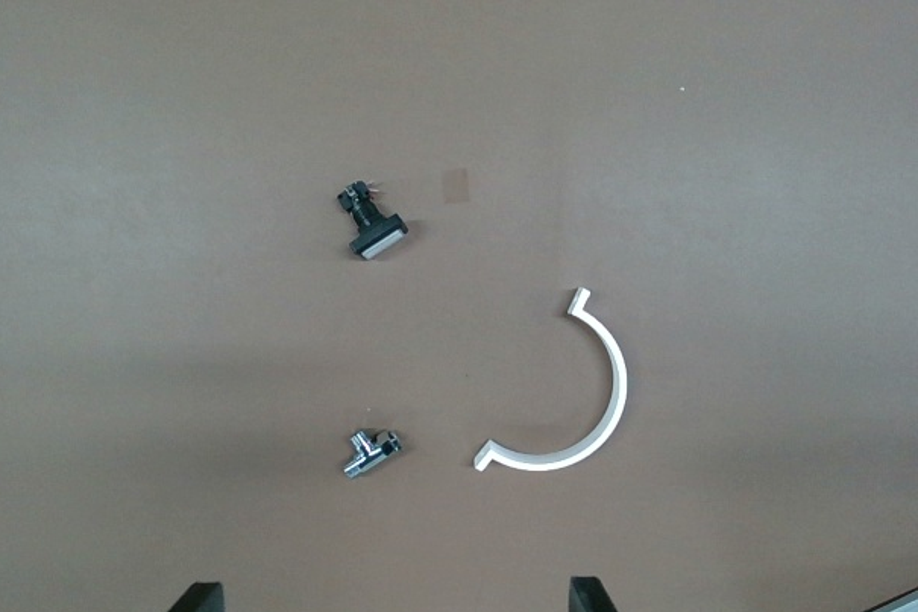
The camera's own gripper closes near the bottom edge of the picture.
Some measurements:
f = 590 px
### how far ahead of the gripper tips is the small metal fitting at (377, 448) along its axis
Looking down the gripper's axis, the fingertips are behind the small metal fitting at (377, 448) by 390 mm.

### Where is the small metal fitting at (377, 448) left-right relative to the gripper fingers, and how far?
The TCP must translate sideways to align with the small metal fitting at (377, 448), by 47 mm left.

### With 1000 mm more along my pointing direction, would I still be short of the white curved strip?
Nope.

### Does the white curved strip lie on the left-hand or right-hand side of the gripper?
Horizontally, the white curved strip is offset from the gripper to the right.

